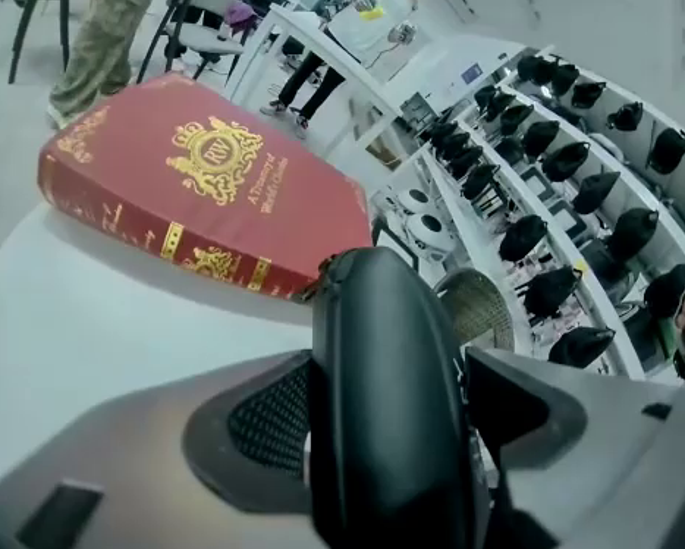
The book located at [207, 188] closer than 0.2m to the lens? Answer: yes
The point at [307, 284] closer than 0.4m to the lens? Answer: yes
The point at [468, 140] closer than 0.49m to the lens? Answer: no
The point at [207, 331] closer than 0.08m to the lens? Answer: no
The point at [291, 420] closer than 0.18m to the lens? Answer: yes
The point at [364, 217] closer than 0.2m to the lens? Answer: no
